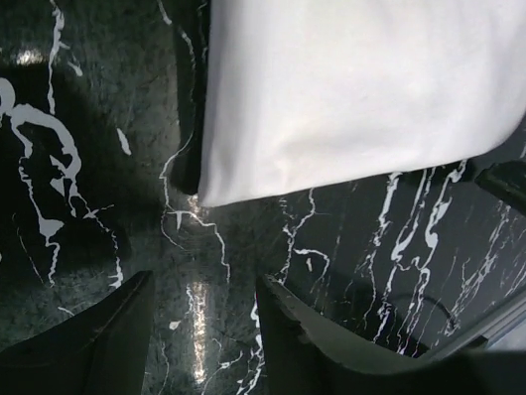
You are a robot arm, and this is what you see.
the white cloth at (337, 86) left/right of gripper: right
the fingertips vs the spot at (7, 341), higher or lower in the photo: higher
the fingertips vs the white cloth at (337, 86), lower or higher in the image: lower
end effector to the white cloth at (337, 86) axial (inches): 2.5
